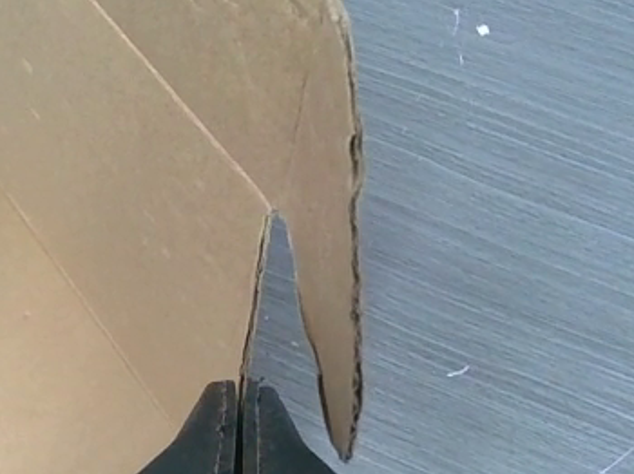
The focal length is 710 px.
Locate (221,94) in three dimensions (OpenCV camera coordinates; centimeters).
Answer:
(-2.0, -2.9, 15.0)

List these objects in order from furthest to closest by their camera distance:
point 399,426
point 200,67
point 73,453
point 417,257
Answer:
point 417,257, point 399,426, point 73,453, point 200,67

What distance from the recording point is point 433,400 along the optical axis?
379 mm

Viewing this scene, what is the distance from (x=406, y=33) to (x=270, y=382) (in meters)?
0.228

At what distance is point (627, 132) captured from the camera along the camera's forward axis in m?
0.435

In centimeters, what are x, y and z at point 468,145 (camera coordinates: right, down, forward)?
(8.6, -5.2, 42.9)

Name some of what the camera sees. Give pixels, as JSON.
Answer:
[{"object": "box", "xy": [40, 194]}]

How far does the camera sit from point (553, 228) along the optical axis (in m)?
0.414

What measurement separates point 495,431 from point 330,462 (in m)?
0.088

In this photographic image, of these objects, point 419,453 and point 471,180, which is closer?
point 419,453

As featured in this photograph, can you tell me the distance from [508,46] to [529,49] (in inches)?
0.51

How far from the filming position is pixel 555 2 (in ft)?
1.516

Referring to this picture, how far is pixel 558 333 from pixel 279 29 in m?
0.316

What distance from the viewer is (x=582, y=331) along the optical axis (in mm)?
395

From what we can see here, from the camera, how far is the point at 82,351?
36.6 cm

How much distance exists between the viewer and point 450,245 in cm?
40.8

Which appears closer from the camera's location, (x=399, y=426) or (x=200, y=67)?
(x=200, y=67)

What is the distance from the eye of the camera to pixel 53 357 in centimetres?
36.5
